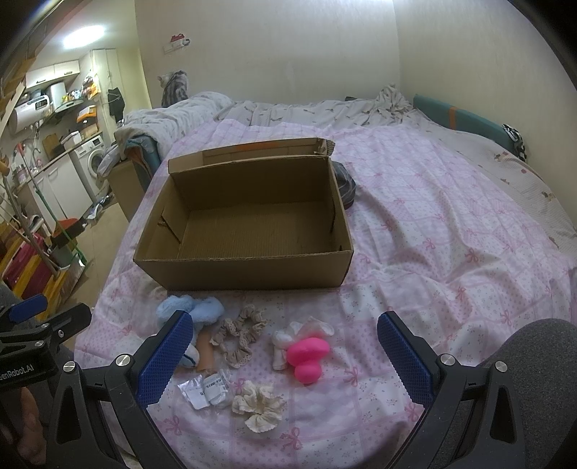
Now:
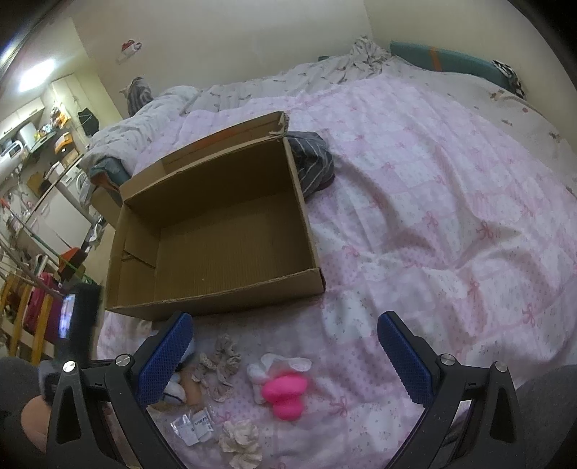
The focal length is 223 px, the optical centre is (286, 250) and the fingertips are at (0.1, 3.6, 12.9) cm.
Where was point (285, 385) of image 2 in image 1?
[313, 344]
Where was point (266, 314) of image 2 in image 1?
[290, 294]
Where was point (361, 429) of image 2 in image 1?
[371, 396]
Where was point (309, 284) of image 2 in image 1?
[336, 268]
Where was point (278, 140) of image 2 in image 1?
[324, 158]
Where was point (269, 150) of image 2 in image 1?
[312, 165]
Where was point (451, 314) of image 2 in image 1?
[444, 307]
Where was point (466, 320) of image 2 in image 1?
[455, 312]
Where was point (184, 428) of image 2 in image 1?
[193, 391]
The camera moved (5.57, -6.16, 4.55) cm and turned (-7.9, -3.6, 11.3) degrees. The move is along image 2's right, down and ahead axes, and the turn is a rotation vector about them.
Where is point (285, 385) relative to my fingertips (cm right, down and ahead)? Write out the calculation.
Same point in image 1: (313, 344)
Lens distortion: too large to triangulate
Depth by eye ≈ 16.8 cm
Right of the camera ≈ -0.1 cm
Down from the camera ≈ 11.7 cm
Offset = (right, down, depth) - fingertips = (-0.1, 11.7, 16.8) - (0.1, 3.6, 12.9) = (-0.2, 8.1, 3.9) cm
If I closed now, would that point be between the fingertips? no
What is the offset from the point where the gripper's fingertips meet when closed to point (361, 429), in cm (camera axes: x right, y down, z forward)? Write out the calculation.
Same point in image 1: (371, 396)
Lens distortion: too large to triangulate
Depth by eye ≈ 14.9 cm
Right of the camera ≈ 7.1 cm
Down from the camera ≈ 16.8 cm
Offset = (right, down, depth) - fingertips = (7.1, 16.8, 14.9) - (0.1, 3.6, 12.9) = (7.0, 13.2, 2.0) cm
If I closed now, would that point be between the fingertips? no
